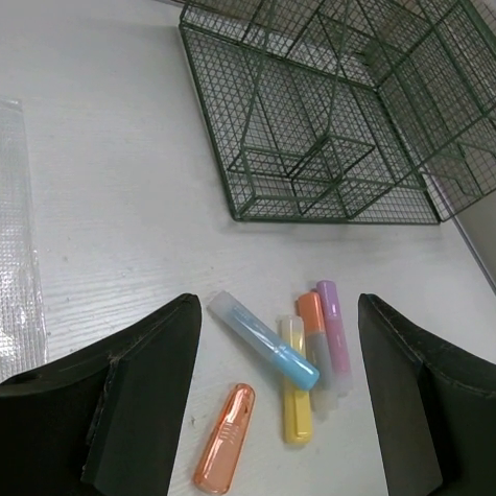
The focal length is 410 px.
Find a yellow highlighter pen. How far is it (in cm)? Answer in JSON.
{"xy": [297, 412], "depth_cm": 35.7}
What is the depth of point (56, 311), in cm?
29.9
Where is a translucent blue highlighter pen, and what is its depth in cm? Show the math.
Location: (225, 305)
Endpoints: (215, 298), (314, 384)
Span in pixels = √((314 − 215)² + (384 − 298)²) = 131 px
Real span ≈ 11.7 cm
Distance from the camera = focal length × real span / span in pixels = 410 × 11.7 / 131 = 36.6 cm
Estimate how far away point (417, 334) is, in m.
0.100
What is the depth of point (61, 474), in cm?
6.4
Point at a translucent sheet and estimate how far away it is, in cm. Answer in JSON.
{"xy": [0, 313], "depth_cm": 27.8}
